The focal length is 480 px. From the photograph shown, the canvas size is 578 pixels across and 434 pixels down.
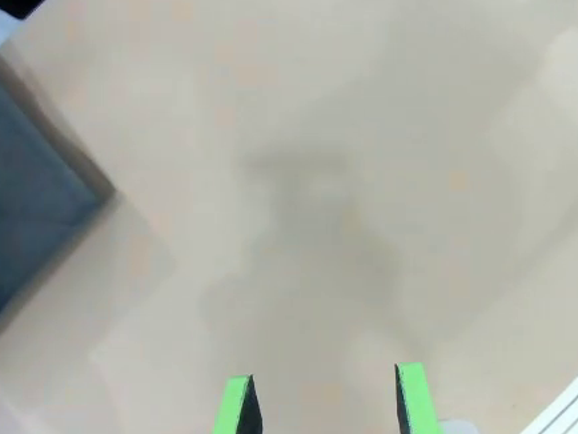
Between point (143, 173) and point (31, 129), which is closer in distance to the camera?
point (31, 129)

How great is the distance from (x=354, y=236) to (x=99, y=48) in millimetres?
273

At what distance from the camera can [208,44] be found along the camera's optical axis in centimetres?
38.5

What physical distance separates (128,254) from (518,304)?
13.24 inches

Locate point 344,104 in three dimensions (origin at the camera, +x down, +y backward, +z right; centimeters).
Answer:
(-9.2, -38.5, 4.4)

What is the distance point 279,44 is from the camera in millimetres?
385

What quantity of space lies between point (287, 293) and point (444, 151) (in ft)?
0.575

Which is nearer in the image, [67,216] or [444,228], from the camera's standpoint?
[67,216]

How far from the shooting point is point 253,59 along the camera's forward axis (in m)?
0.385

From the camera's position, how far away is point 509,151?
0.386m

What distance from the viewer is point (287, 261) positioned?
0.384m

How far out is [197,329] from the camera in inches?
15.04

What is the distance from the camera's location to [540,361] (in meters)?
0.384

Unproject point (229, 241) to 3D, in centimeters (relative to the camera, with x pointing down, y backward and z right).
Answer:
(1.9, -38.3, -4.7)

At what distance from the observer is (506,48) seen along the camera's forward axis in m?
0.387

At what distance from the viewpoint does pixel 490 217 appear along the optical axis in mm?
385

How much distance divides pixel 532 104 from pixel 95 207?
36.9 centimetres

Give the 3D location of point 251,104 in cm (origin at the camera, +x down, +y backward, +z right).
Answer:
(-9.1, -38.5, -3.1)

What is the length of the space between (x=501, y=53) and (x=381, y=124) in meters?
0.134

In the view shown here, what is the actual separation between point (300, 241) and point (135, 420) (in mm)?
212
